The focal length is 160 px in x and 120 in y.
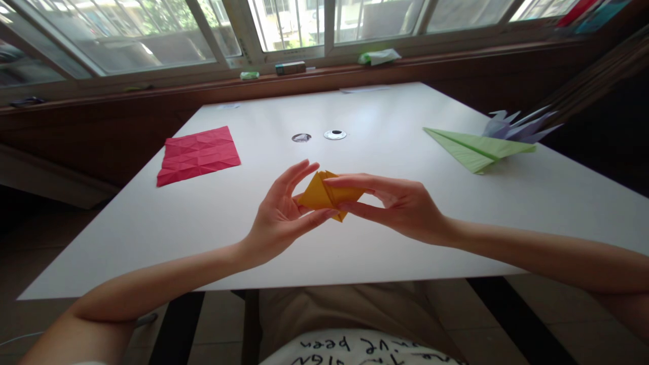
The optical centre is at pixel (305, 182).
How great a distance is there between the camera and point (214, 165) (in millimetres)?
424

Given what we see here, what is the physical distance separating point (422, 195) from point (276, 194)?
133mm

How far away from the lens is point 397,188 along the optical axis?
0.457 feet

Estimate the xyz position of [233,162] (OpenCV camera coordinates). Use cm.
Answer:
(-19.1, -7.2, 42.7)

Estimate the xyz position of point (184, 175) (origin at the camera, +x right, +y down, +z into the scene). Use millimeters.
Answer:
(-309, -25, 410)

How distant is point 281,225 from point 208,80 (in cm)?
96.4

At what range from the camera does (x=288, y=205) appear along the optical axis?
18.7cm

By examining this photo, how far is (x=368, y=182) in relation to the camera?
0.14 m

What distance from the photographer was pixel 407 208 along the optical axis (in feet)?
0.46

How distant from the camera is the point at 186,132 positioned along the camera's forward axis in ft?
2.06

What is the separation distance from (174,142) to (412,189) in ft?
2.20

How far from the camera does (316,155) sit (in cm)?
120.5

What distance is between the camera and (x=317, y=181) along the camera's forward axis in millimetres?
158

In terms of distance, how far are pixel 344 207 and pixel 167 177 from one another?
1.547 feet

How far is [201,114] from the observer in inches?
27.45

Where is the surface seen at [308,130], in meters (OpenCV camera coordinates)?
(0.021, -0.445, 1.035)
